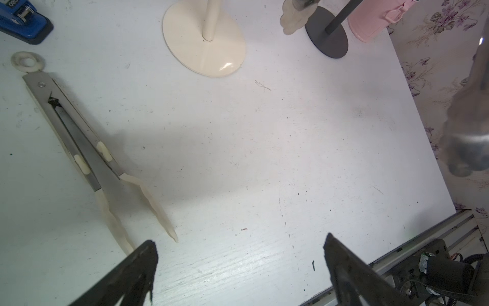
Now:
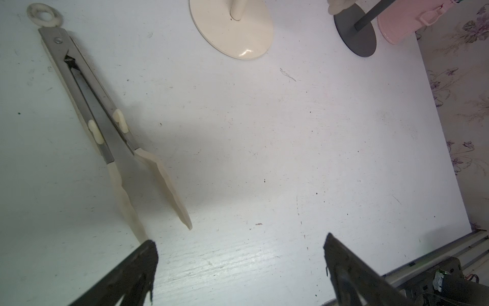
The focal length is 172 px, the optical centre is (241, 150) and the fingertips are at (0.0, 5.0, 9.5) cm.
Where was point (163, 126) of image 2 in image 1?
[146, 149]
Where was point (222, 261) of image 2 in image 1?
[211, 267]
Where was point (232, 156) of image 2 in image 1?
[214, 169]
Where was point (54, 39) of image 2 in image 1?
[38, 84]
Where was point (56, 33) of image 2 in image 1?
[39, 78]
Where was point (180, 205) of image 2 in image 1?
[164, 222]
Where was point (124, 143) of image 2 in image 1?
[109, 169]
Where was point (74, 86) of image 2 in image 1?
[58, 123]
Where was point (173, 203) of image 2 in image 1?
[160, 221]
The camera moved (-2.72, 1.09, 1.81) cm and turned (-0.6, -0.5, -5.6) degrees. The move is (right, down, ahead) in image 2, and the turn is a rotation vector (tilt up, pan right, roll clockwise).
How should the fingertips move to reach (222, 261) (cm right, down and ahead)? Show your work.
Match in image 1: (211, 267)
Lens distortion: small
Corrected for the turn = (211, 267) rotated by (0.6, 0.5, 5.6) degrees = (202, 261)
Parallax in x = 202 - 222 = -20 px
Pixels from centre = 202 - 241 = -39 px
Depth = (focal length × move right - pixels from centre × move ahead) / parallax = (172 × (-2.72) - (-39) × 1.81) / (-20) = (-467.84 - (-70.59)) / (-20) = -397.25 / (-20) = 19.9 cm
Right of the camera ≈ -2.2 cm
Down from the camera ≈ 12.0 cm
Offset = (right, down, depth) - fingertips = (-2.2, 12.0, 19.9) - (0.0, 5.0, 9.5) = (-2.2, 7.0, 10.4) cm
If I closed now, would that point be between the fingertips? no
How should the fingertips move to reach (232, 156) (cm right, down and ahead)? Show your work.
Match in image 1: (214, 169)
Lens distortion: small
Corrected for the turn = (214, 169) rotated by (0.6, 0.5, 5.6) degrees = (214, 165)
Parallax in x = 214 - 232 = -18 px
Pixels from centre = 214 - 241 = -27 px
Depth = (focal length × move right - pixels from centre × move ahead) / parallax = (172 × (-2.72) - (-27) × 1.81) / (-18) = (-467.84 - (-48.87)) / (-18) = -418.97 / (-18) = 23.3 cm
Right of the camera = (x - centre x) × depth / focal length = (232 - 241) × 23.3 / 172 = -1.2 cm
Down from the camera = (y - centre y) × depth / focal length = (156 - 150) × 23.3 / 172 = 0.8 cm
Offset = (right, down, depth) - fingertips = (-1.2, 0.8, 23.3) - (0.0, 5.0, 9.5) = (-1.2, -4.2, 13.8) cm
If I closed now, would that point be between the fingertips? no
